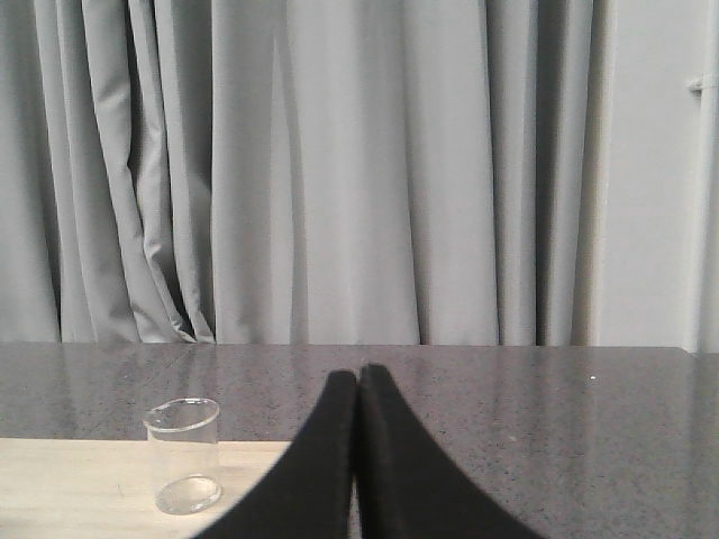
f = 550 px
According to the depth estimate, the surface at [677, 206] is 732 millimeters from the camera.
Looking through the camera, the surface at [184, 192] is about 747 millimeters away.
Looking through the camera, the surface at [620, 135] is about 725 millimeters away.
